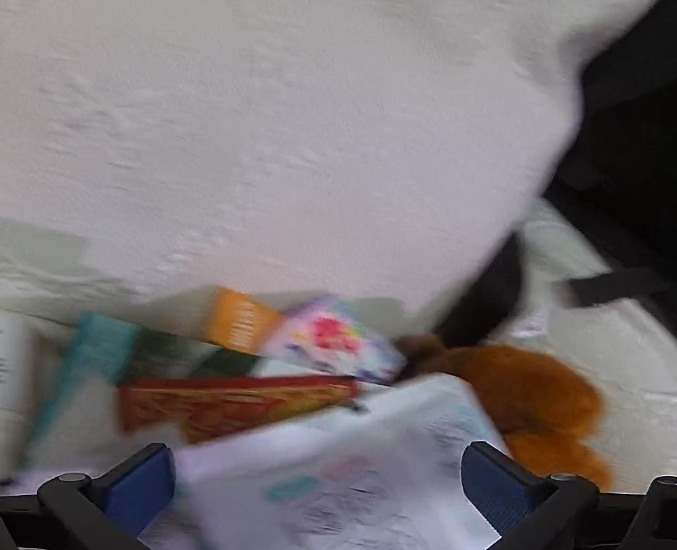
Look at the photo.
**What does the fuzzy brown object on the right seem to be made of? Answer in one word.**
Plush

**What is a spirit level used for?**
A spirit level is used to check whether a surface is perfectly horizontal or vertical.

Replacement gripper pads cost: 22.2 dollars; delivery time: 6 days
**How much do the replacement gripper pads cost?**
The replacement gripper pads cost 22.2 dollars.

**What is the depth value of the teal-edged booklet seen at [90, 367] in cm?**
20 centimeters.

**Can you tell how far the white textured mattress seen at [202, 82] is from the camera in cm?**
I'd say 21 centimeters.

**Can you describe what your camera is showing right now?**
A slightly blurry view shows a pile of printed papers and colourful packets next to a fuzzy brown object, with a pale fabric-like surface behind them and something black at the upper right.

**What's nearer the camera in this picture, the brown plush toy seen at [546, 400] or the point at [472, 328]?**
The nearer one is the brown plush toy seen at [546, 400].

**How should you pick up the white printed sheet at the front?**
Pinch it gently near an edge and lift slowly so it doesn't crease or tear.

